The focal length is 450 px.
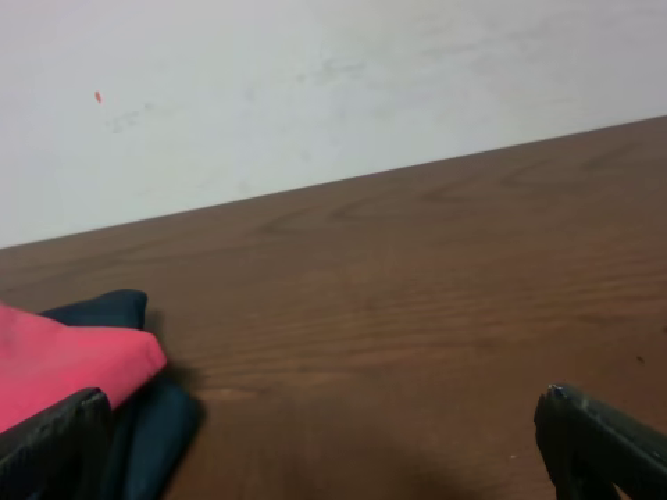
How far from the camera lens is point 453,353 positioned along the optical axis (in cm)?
32.3

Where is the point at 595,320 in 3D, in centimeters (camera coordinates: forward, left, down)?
(32.9, -19.1, 5.1)

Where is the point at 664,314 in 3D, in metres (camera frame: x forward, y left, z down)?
(0.323, -0.237, 0.046)

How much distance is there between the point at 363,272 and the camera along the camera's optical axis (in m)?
0.43

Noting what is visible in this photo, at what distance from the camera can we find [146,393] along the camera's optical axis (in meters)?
0.28

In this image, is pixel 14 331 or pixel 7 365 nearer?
pixel 7 365

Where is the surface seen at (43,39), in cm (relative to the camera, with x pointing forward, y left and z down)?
(49.4, 32.4, -23.5)

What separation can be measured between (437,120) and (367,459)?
449 millimetres

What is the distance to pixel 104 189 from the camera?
0.58 m

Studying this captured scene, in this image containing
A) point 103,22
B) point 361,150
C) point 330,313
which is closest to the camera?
point 330,313

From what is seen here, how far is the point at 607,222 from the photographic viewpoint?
432mm

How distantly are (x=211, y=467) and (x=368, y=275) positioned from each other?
212 millimetres

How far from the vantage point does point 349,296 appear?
15.68 inches

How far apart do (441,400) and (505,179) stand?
334mm

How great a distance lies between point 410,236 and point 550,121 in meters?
0.30

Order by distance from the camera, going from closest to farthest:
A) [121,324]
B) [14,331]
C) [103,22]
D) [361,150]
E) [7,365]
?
[7,365] < [14,331] < [121,324] < [103,22] < [361,150]

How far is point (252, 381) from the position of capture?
0.33 m

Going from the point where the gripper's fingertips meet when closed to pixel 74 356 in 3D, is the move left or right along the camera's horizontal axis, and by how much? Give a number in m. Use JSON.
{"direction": "left", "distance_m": 0.146}

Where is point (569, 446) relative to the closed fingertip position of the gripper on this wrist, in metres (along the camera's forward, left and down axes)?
(-0.011, -0.046, 0.003)

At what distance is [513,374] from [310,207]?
0.33 metres

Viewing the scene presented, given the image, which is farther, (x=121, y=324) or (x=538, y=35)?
(x=538, y=35)

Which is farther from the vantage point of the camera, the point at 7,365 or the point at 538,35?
the point at 538,35

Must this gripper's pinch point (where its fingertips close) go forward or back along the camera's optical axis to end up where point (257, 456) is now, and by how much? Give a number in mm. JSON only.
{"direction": "forward", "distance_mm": 181}

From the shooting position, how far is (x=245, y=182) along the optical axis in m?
0.60

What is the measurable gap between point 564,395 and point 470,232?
1.261 feet

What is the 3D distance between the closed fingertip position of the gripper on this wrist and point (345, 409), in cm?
21.5

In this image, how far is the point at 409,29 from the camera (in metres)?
0.53
